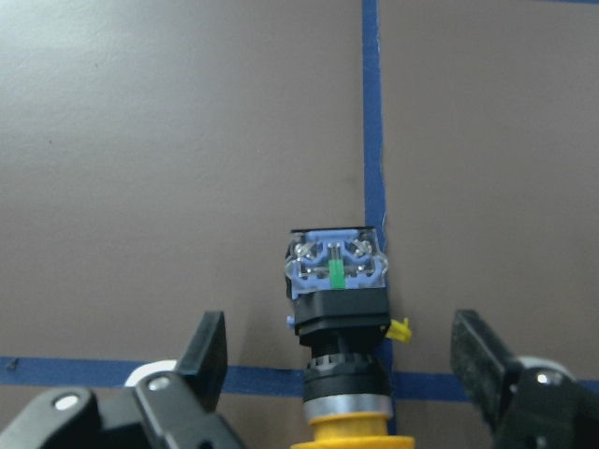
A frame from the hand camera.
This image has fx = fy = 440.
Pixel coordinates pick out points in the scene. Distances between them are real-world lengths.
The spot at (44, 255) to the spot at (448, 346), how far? Approximately 17.0 cm.
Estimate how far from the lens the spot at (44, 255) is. Approximately 18.4 cm.
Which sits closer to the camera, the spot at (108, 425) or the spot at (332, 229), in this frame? The spot at (108, 425).
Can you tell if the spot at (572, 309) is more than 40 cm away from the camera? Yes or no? No.
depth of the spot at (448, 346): Approximately 17.2 cm.
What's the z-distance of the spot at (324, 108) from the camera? Approximately 22.6 cm.
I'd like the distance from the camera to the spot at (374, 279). Approximately 15.3 cm.
